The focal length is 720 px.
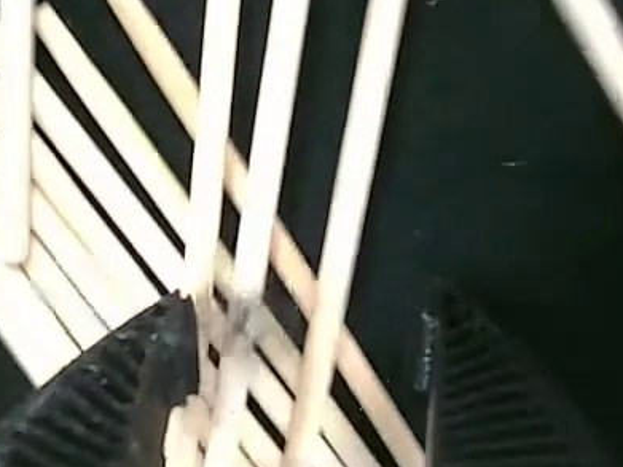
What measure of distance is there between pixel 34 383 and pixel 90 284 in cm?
2.3

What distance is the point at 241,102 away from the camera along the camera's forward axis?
0.13 metres

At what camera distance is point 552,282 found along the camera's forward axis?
0.483 feet

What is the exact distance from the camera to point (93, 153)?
0.13 m

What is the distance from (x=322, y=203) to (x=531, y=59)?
4.6cm

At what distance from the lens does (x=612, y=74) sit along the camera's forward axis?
0.455 ft

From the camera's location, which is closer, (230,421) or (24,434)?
(24,434)

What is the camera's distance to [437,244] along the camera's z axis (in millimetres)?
143

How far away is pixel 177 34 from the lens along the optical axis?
0.13 m

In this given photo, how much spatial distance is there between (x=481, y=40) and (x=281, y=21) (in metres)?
0.04

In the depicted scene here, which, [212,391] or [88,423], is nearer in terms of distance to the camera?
[88,423]

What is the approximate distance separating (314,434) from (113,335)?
0.05 meters

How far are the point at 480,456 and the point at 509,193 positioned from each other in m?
0.06

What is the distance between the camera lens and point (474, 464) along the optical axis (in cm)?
9.0

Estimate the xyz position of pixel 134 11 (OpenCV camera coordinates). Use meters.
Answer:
(-0.031, -0.039, 0.126)

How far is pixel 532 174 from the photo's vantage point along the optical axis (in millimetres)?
141

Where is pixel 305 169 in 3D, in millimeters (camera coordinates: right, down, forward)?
(-1, -12, 136)

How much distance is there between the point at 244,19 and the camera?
129 millimetres

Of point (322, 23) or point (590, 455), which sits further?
point (322, 23)

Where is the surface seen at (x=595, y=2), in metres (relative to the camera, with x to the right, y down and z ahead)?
(0.051, -0.042, 0.135)

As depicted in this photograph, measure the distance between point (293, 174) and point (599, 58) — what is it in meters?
0.06
